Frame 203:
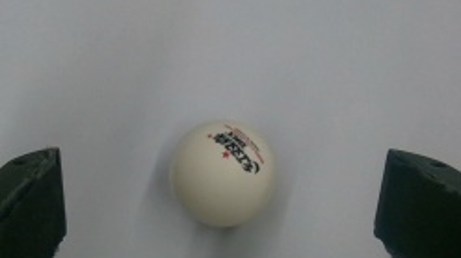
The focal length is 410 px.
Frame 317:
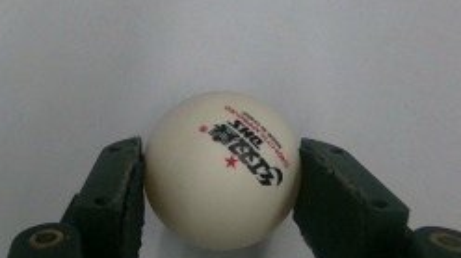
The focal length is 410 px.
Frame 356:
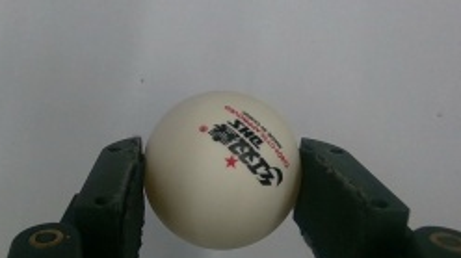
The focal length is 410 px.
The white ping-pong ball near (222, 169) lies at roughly 79 mm from the camera.
